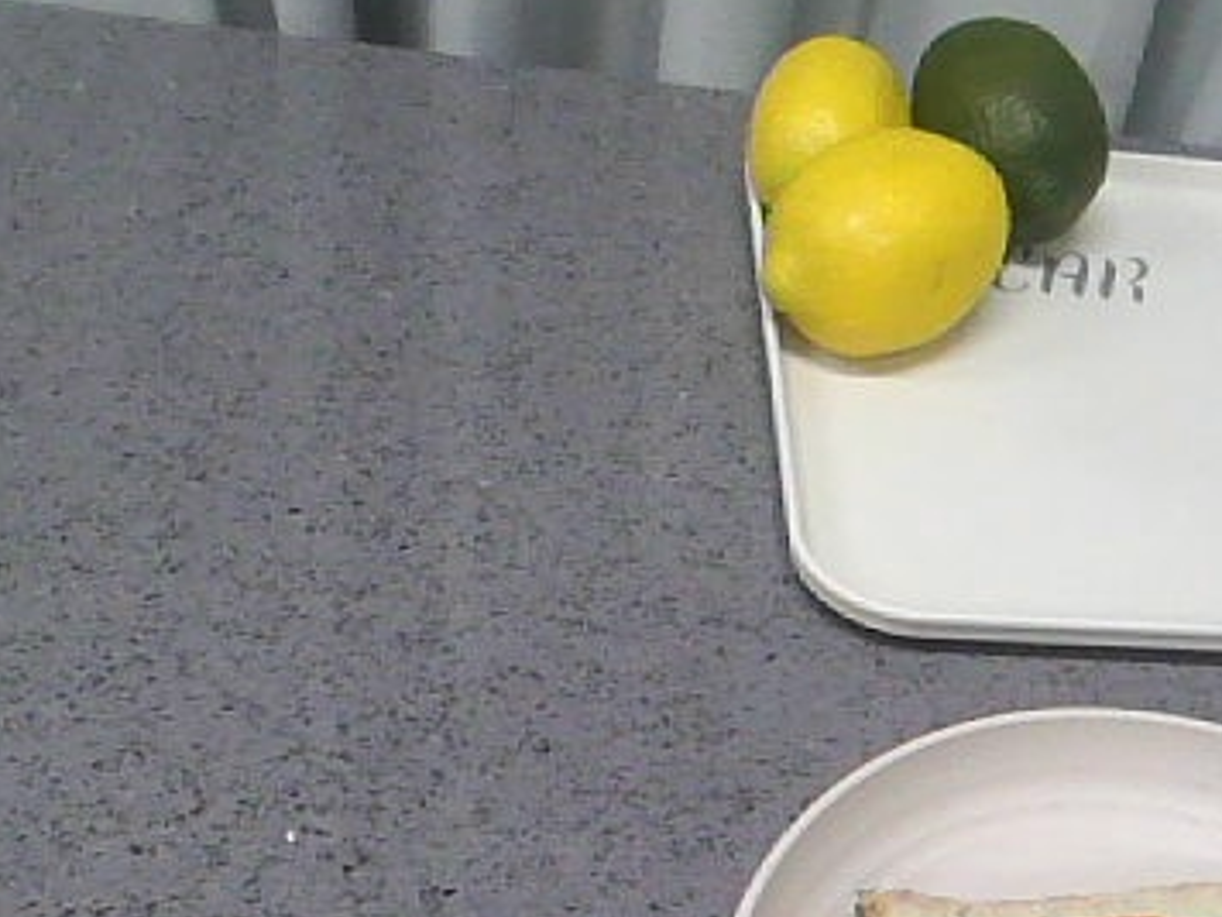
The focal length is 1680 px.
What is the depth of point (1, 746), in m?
0.378
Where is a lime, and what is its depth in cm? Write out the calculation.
Location: (997, 87)
Edge pixels: (945, 34), (1088, 201)
Apparent size = sqrt((1088 - 945)**2 + (201 - 34)**2) = 220 px
Physical size ~ 7.5 cm
Distance from the camera = focal length * physical size / apparent size = 1680 * 7.5 / 220 = 57.3 cm
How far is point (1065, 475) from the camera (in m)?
0.509
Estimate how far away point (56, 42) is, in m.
0.597
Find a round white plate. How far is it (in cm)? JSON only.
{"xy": [1034, 801], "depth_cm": 40.2}
